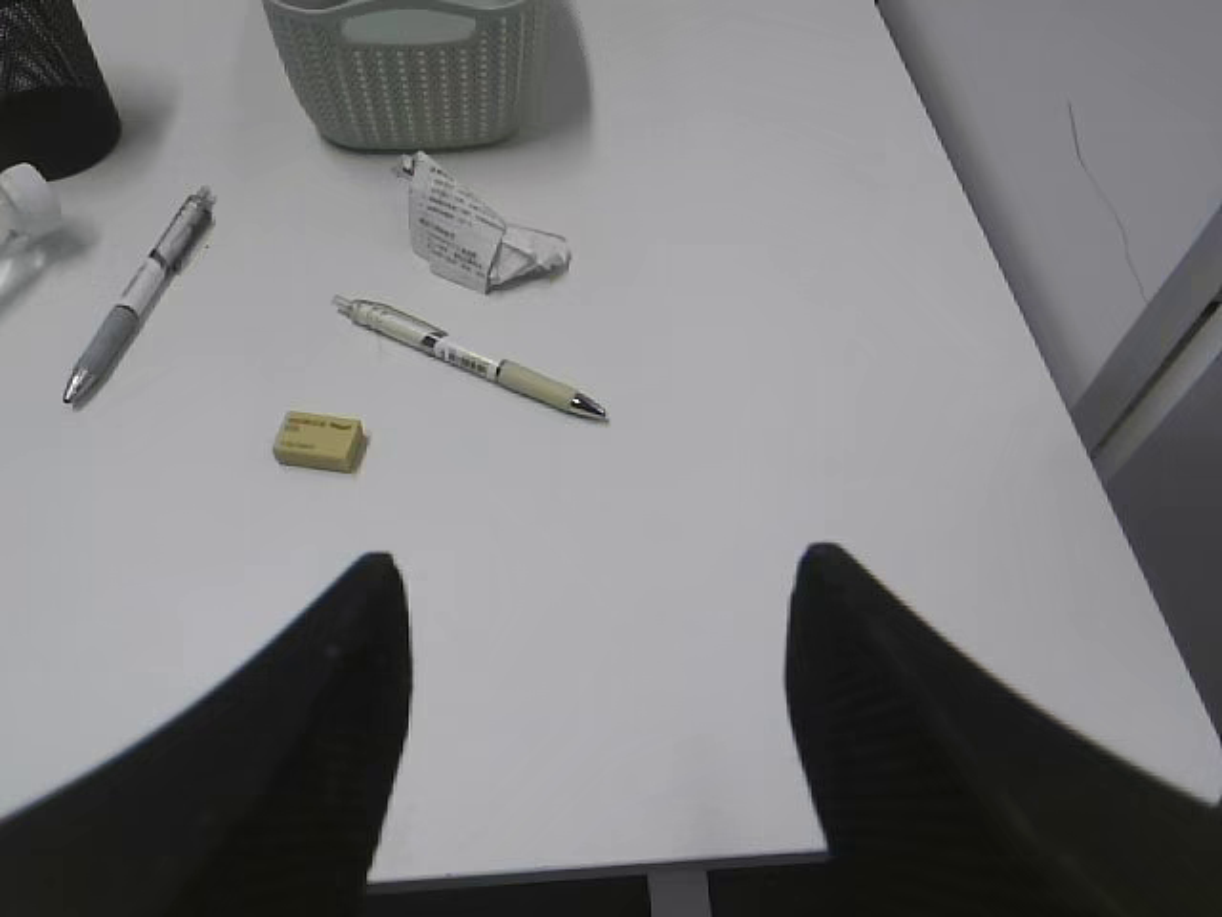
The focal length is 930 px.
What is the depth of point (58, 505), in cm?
38.2
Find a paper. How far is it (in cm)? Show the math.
Position in the image: (464, 239)
Edges: (446, 277), (488, 207)
Span in the image = √((488 - 446)² + (277 - 207)²) = 82 px
True span ≈ 4.1 cm
Distance from the camera = focal length · true span / span in the image = 930 · 4.1 / 82 = 46.5 cm
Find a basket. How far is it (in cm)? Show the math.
Position in the image: (388, 75)
Edges: (289, 75), (539, 75)
Span in the image = 539 - 289 = 250 px
True span ≈ 13.1 cm
Distance from the camera = focal length · true span / span in the image = 930 · 13.1 / 250 = 48.7 cm
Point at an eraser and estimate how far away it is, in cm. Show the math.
Position in the image: (316, 440)
Edges: (277, 436), (362, 447)
Span in the image = √((362 - 277)² + (447 - 436)²) = 86 px
True span ≈ 3.5 cm
Distance from the camera = focal length · true span / span in the image = 930 · 3.5 / 86 = 37.8 cm
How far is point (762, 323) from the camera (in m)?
0.47
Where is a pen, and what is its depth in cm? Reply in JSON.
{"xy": [375, 316], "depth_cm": 44.5}
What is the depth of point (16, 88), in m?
0.47
